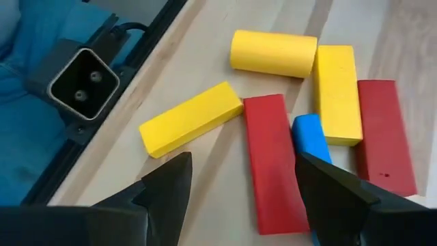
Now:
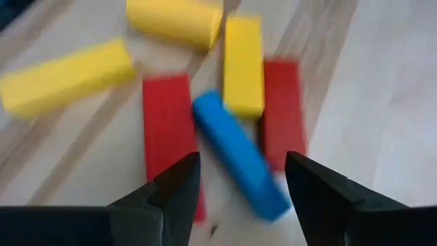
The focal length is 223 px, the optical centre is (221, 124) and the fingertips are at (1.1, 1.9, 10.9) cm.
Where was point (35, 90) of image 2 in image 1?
[166, 133]
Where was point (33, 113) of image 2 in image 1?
[165, 153]
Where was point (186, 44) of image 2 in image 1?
[283, 76]
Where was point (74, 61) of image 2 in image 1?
[191, 105]
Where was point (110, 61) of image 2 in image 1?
[222, 102]
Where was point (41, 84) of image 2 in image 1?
[170, 128]
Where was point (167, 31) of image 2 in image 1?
[266, 67]
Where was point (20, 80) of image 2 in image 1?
[154, 126]
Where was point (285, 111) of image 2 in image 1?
[386, 131]
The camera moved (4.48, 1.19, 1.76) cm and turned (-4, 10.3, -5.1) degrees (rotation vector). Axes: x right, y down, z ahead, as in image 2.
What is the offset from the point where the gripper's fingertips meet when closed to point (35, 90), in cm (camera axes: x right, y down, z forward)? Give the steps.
Same point in image 1: (166, 133)
Lens distortion: small
Corrected for the turn = (166, 133) rotated by (4, -10.3, 5.1) degrees = (121, 110)
Parallax in x = 121 − 35 = 86 px
Pixels from centre = 121 − 221 = -100 px
Depth = (focal length × move right − pixels from centre × move ahead) / parallax = (223 × 4.48 − (-100) × 1.76) / 86 = (999.04 − (-176)) / 86 = 1175.04 / 86 = 13.7 cm
Right of the camera ≈ -11.7 cm
Down from the camera ≈ -2.1 cm
From the fingertips = (right, down, depth) − fingertips = (-11.7, -2.1, 13.7) − (1.1, 1.9, 10.9) = (-12.8, -4.0, 2.8) cm
Is that point where the fingertips would close? no
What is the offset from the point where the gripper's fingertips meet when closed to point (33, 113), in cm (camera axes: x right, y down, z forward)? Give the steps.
Same point in image 1: (165, 153)
Lens distortion: small
Corrected for the turn = (165, 153) rotated by (4, -10.3, 5.1) degrees = (119, 131)
Parallax in x = 119 − 33 = 86 px
Pixels from centre = 119 − 221 = -102 px
Depth = (focal length × move right − pixels from centre × move ahead) / parallax = (223 × 4.48 − (-102) × 1.76) / 86 = (999.04 − (-179.52)) / 86 = 1178.56 / 86 = 13.7 cm
Right of the camera ≈ -11.7 cm
Down from the camera ≈ -0.7 cm
From the fingertips = (right, down, depth) − fingertips = (-11.7, -0.7, 13.7) − (1.1, 1.9, 10.9) = (-12.8, -2.6, 2.8) cm
Is that point where the fingertips would close? no
